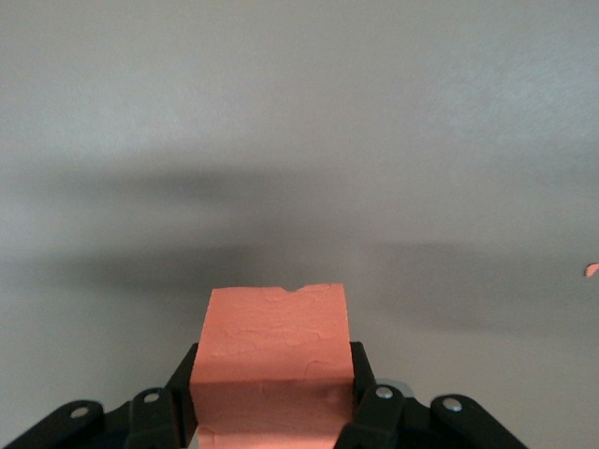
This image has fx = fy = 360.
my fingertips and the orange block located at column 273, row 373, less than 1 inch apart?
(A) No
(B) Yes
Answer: A
